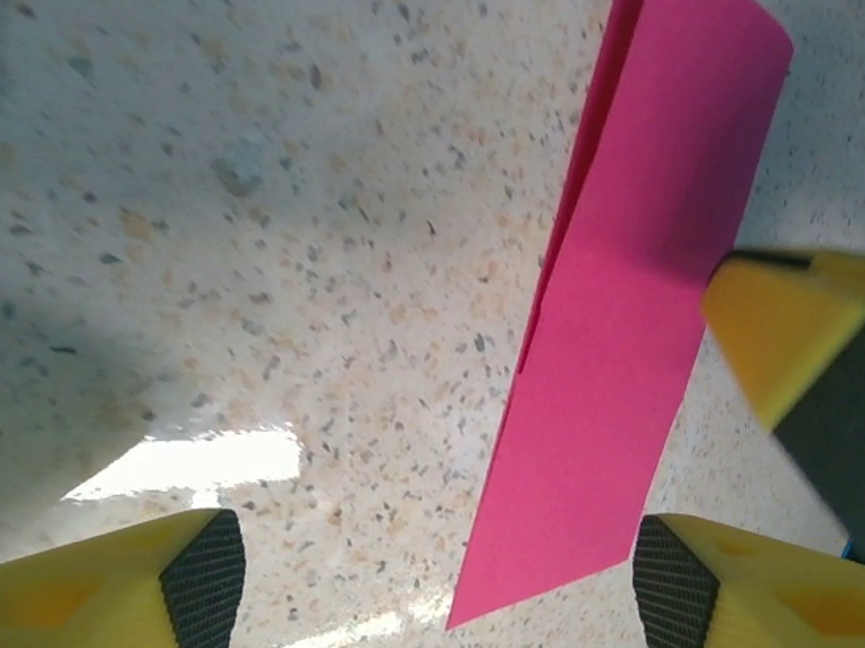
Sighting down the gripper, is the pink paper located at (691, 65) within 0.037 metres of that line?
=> no
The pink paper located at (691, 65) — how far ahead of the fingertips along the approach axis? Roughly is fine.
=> I'd say 12 centimetres.
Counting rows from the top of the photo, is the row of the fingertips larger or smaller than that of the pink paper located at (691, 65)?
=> The row number is larger for the fingertips.
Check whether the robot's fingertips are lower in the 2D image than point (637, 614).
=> No.
